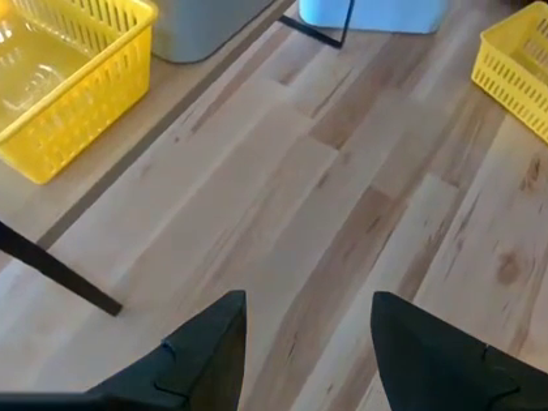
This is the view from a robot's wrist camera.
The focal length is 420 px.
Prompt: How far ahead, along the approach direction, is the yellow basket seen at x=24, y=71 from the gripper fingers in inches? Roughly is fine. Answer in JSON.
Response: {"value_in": 7}

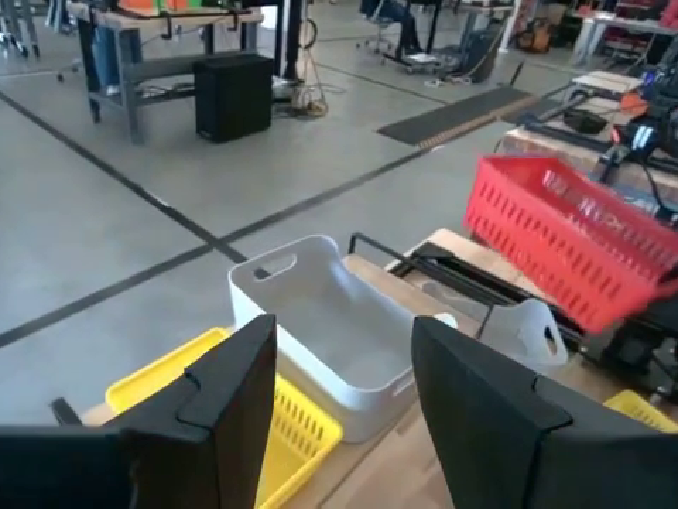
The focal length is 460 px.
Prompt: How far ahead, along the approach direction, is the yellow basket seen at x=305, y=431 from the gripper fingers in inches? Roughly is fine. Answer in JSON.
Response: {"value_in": 8}

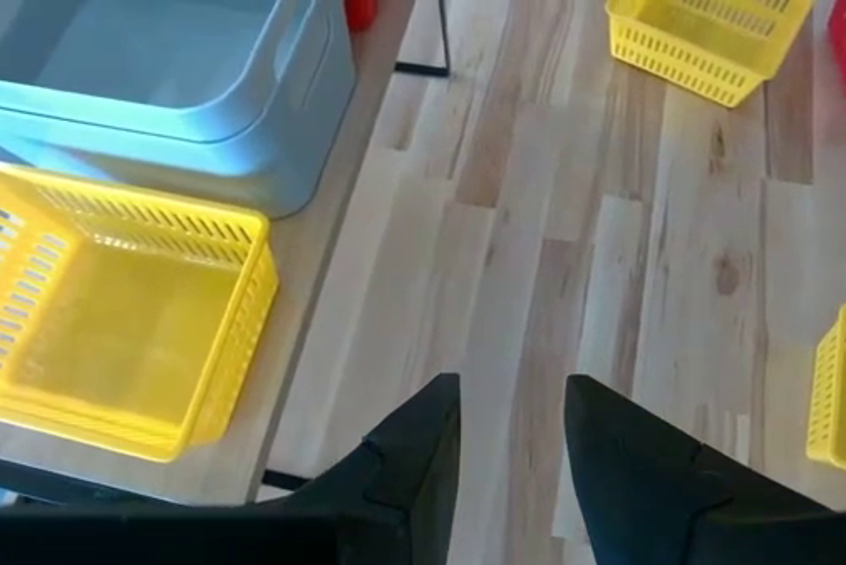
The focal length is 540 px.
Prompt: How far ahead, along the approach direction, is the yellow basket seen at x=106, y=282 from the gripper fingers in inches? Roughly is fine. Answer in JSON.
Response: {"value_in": 7}

